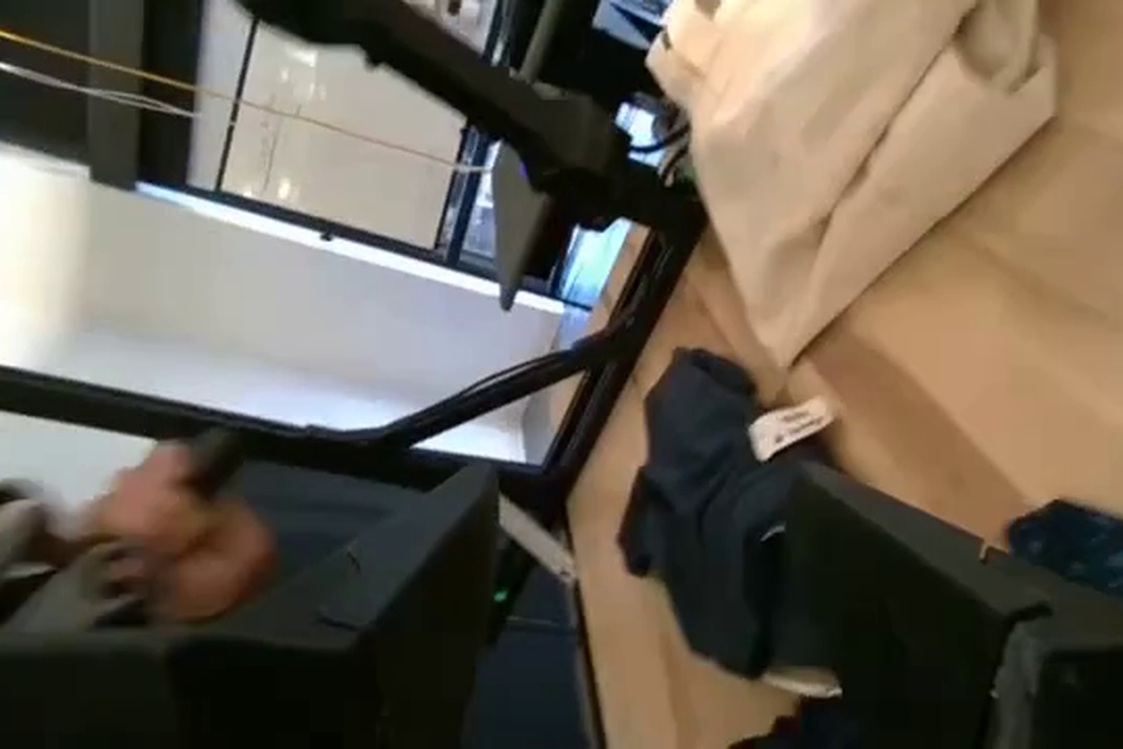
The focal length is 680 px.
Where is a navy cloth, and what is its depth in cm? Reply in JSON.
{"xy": [703, 521], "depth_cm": 41.6}
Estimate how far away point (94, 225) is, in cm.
325.8
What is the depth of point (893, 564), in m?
0.075
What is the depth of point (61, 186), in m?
3.163
